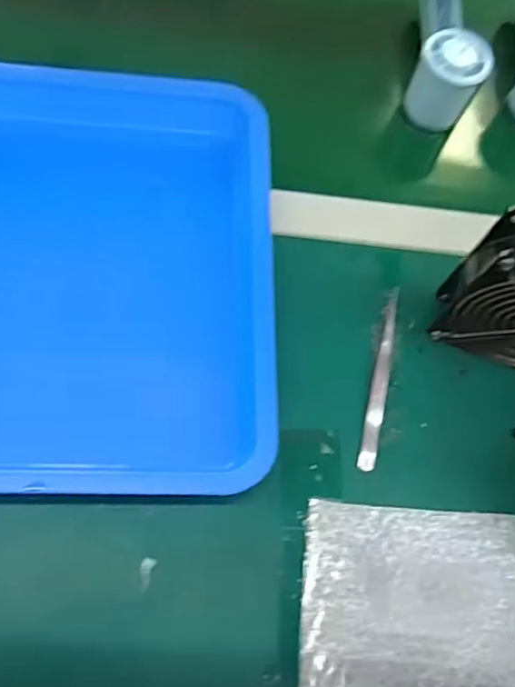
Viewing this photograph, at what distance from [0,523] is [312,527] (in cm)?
20.8

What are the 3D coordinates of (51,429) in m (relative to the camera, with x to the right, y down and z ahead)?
(-0.155, 0.065, 0.450)

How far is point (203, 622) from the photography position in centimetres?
37.7

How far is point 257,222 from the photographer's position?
465 millimetres

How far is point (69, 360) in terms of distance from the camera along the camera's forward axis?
467mm

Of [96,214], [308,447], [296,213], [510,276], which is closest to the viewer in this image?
[510,276]

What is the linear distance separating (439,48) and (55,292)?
14.71 inches

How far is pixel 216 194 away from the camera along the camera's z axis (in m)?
0.496

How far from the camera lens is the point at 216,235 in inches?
19.59

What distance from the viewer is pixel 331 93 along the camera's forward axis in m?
0.834

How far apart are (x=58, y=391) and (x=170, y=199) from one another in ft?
0.571

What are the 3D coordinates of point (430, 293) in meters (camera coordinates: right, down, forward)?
(0.136, -0.039, 0.489)

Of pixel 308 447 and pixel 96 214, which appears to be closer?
pixel 308 447

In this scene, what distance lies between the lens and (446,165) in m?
0.828

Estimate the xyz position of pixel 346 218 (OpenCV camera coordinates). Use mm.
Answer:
(76, -106, 541)

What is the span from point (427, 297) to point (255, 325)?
14.8cm

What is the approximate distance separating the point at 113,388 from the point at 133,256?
0.106m

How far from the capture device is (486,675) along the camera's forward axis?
1.241 ft

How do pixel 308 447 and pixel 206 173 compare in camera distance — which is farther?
pixel 206 173

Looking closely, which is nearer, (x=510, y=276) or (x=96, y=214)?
(x=510, y=276)

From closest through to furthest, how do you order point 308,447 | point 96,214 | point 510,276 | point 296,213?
point 510,276 → point 308,447 → point 96,214 → point 296,213

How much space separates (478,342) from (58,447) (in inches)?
12.83

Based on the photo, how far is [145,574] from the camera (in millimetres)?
383
